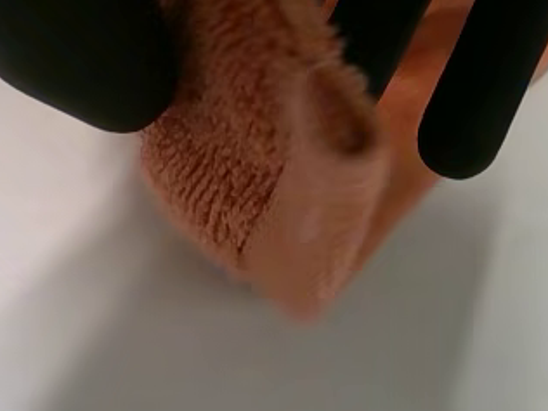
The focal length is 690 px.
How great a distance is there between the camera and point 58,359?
0.155 metres

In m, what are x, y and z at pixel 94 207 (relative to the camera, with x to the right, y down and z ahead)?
(-0.048, 0.000, 0.180)

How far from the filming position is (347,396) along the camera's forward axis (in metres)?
0.158

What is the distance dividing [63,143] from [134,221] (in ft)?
0.115

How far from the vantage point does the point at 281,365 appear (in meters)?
0.160

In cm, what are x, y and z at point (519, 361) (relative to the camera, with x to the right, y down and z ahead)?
(5.8, 3.7, 16.8)

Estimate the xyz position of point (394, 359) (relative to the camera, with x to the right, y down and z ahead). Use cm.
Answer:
(2.8, 3.6, 16.4)

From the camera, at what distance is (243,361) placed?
15.9 centimetres

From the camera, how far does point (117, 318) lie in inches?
6.36

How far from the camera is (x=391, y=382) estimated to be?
0.161 meters

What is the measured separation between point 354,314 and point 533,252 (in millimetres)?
53

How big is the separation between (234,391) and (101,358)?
3.1 centimetres

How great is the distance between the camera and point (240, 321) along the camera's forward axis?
0.540 ft

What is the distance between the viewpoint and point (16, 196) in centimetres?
17.9

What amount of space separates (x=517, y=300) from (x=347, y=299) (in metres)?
0.042

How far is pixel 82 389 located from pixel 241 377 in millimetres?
35

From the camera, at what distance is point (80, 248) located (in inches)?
6.77

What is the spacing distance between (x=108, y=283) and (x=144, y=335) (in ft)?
0.054
